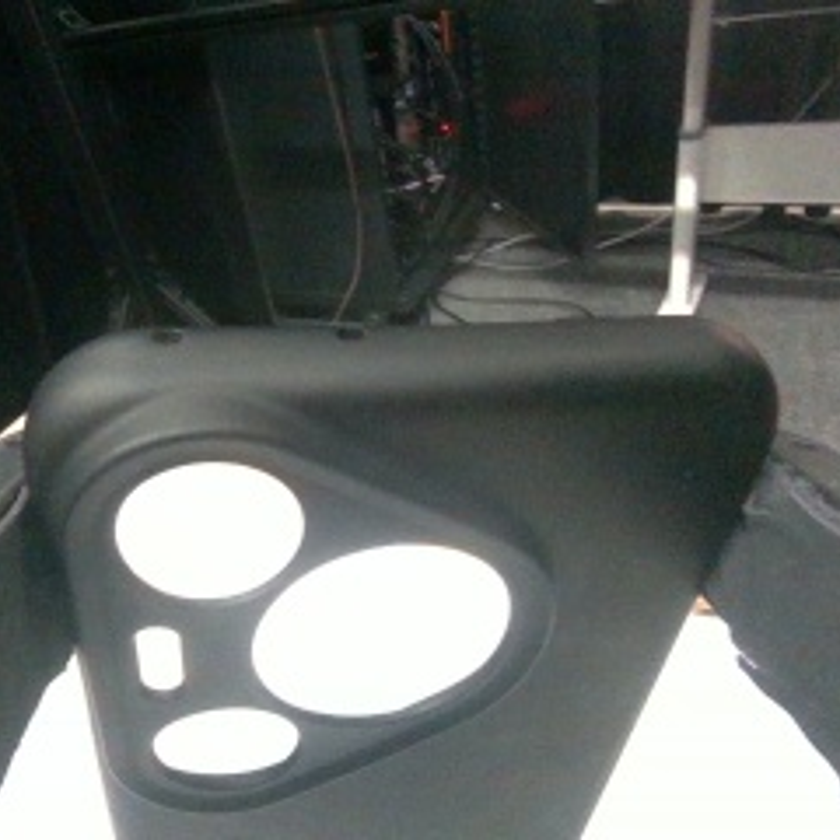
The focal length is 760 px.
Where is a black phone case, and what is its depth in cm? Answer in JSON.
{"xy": [400, 596], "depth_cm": 8.4}
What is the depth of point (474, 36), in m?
1.802
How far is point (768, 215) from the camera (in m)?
1.874
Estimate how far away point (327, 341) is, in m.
0.078
